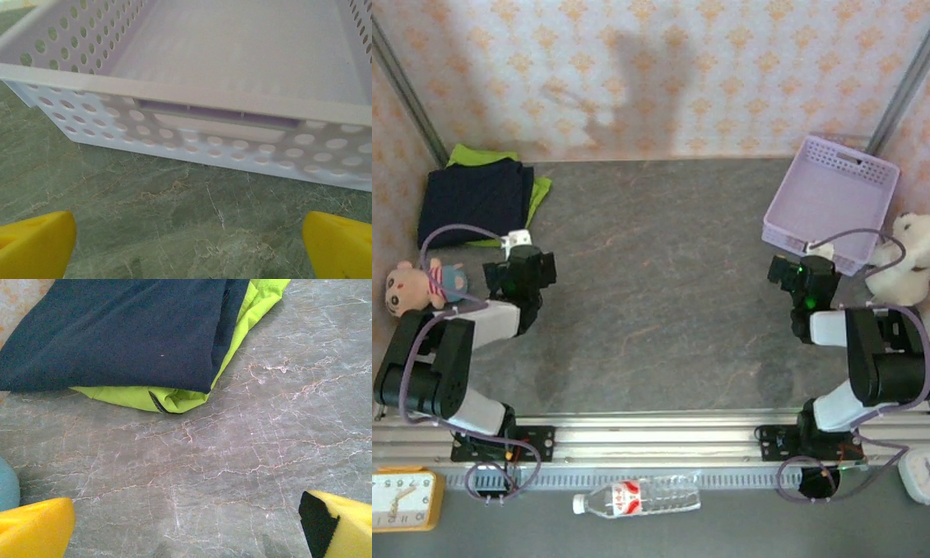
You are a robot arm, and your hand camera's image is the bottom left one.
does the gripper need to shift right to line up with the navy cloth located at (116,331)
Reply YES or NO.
NO

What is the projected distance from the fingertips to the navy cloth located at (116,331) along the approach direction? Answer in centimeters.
14.7cm

